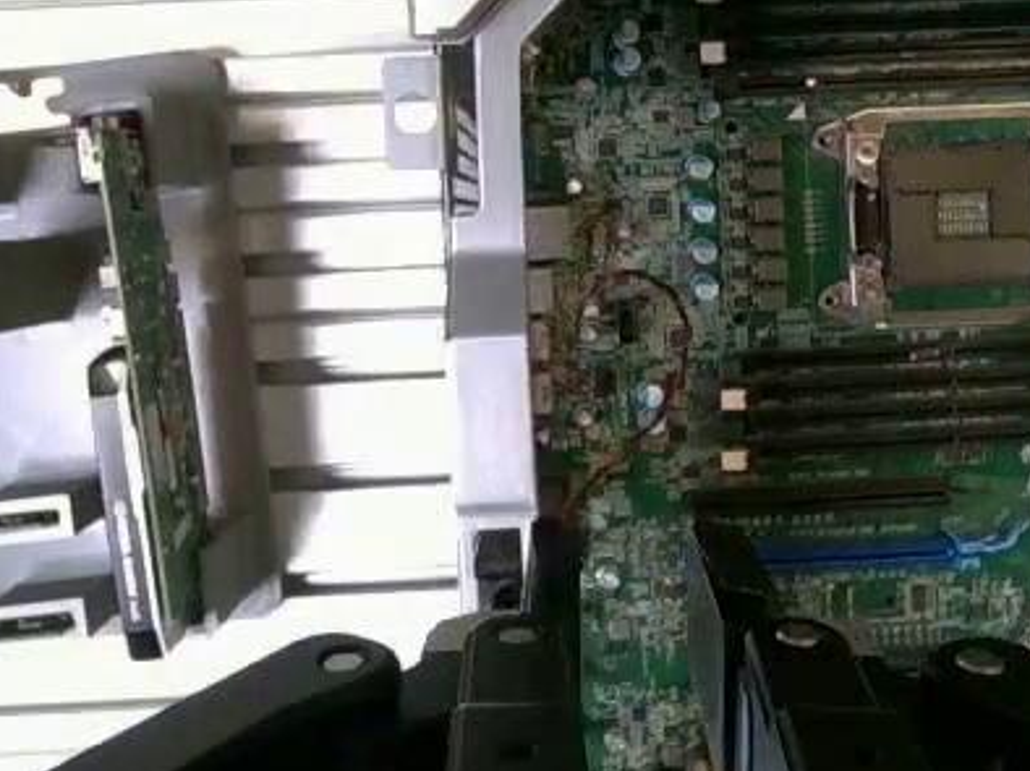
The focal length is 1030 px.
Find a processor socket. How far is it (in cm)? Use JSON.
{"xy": [971, 223], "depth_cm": 35.7}
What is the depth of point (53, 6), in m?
0.372
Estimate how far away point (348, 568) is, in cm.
37.8
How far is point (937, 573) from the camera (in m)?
0.362
